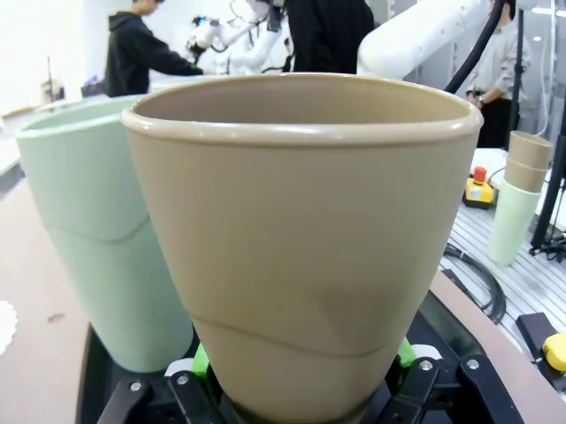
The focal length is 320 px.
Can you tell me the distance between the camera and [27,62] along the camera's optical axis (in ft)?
9.481

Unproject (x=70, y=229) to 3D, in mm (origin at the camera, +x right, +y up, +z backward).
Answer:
(-92, -5, -120)

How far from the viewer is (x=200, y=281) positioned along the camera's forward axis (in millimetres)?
67

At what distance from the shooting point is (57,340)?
198mm

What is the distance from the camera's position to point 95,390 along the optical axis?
0.519 feet

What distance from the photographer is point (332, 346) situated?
7.1cm

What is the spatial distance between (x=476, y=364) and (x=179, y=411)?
0.095m

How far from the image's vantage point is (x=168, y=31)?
402.9cm

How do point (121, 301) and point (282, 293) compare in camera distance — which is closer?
point (282, 293)

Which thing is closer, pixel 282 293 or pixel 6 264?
pixel 282 293

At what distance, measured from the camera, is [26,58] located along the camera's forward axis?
2.860 metres

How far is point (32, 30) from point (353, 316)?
15.689 ft

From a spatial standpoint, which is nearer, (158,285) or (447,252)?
(158,285)

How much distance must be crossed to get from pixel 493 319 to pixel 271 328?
0.470 metres

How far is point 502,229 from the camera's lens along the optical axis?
498mm

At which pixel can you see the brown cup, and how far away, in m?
(301,239), 0.054 m

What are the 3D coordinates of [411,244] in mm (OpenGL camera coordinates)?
(25, -5, -59)

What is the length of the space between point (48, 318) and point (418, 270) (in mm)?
287
